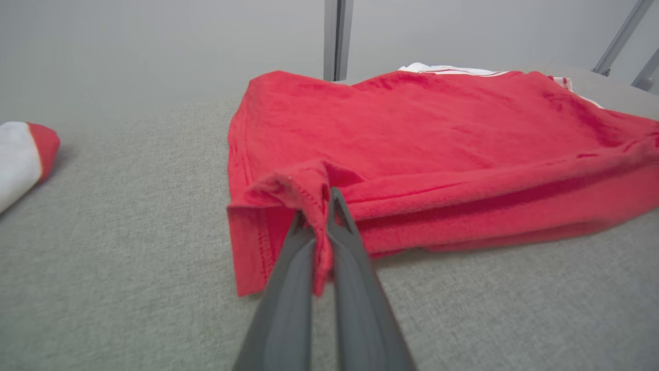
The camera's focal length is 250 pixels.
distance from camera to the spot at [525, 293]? 130 mm.
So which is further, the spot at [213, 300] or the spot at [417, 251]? The spot at [417, 251].
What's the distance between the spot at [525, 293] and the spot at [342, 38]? 617 mm.
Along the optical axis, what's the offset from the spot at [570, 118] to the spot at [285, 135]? -41 mm.
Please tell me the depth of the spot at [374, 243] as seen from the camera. 132 mm.
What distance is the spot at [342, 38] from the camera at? 594 mm.
